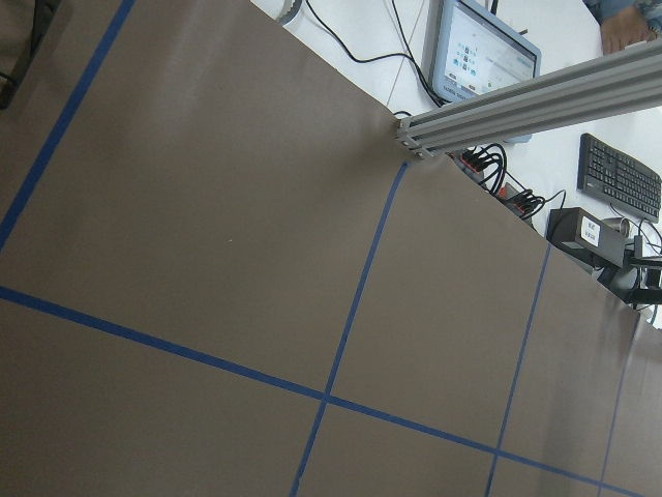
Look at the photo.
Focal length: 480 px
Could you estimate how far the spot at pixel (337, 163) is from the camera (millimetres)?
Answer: 635
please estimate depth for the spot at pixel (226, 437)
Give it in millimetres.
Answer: 546
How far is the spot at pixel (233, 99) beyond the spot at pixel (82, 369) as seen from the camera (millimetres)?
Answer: 88
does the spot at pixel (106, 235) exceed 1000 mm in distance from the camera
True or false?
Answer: False
